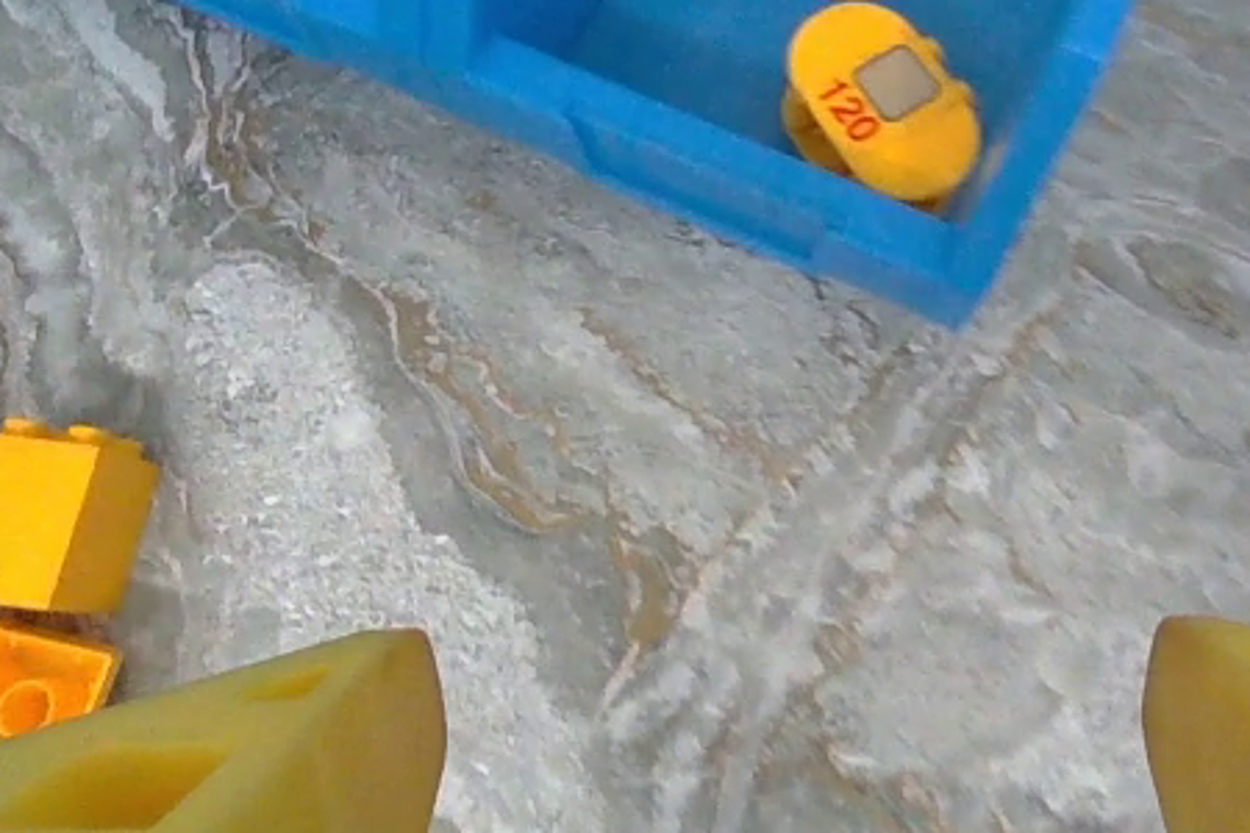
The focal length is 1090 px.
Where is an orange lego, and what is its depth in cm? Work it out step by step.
Pixel: (43, 515)
Edge pixels: (14, 607), (65, 431)
Size in the image = √((65 - 14)² + (607 - 431)²) = 183 px
Actual size ≈ 4.1 cm
Distance = focal length · actual size / size in the image = 1090 · 4.1 / 183 = 24.4 cm
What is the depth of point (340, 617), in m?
0.280
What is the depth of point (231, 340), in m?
0.303
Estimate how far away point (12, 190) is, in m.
0.314
